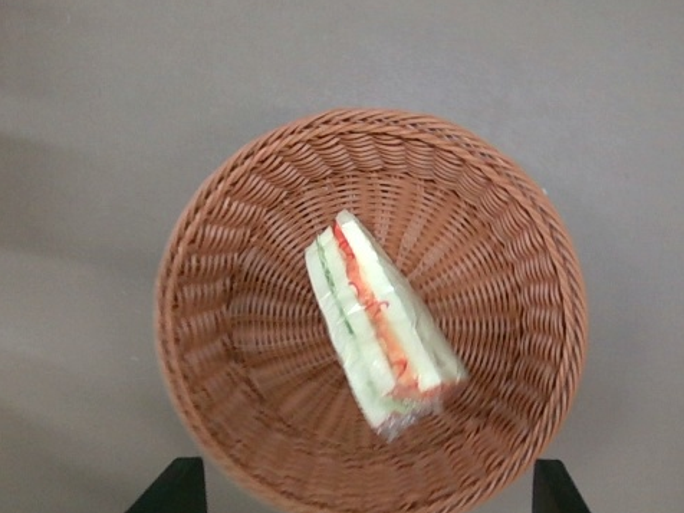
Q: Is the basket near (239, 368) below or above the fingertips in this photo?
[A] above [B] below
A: [A]
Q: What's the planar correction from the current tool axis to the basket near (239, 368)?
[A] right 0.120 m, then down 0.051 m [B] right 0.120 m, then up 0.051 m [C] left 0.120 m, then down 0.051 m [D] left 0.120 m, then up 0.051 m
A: [C]
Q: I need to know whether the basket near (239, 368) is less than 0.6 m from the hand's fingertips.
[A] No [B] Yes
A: [B]
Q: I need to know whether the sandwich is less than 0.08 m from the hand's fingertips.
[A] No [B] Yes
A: [A]
